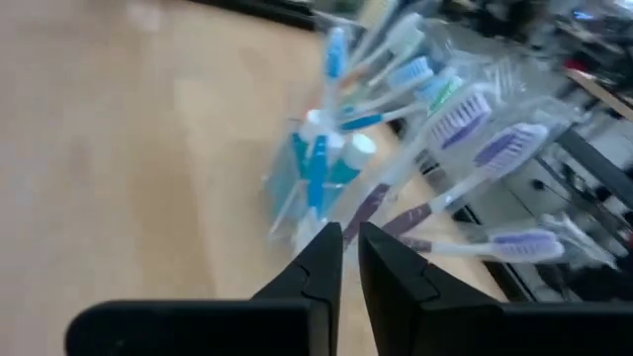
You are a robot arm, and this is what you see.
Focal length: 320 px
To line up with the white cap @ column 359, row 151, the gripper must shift right.
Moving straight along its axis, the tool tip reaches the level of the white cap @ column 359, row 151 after 5.5 inches.
